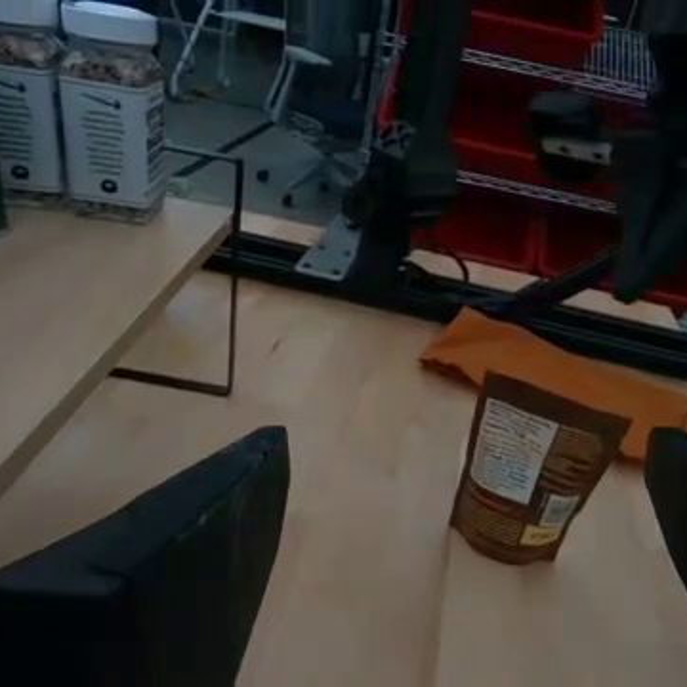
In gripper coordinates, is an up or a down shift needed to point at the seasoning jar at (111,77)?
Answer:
Up.
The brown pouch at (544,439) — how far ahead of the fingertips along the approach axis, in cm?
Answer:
Approximately 20.4 cm.
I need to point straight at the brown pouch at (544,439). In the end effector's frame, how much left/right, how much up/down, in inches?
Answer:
Right by 2.4 in, down by 4.2 in.
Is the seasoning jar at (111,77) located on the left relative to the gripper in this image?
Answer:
Yes.
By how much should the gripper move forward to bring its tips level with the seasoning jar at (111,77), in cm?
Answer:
Approximately 24.4 cm.
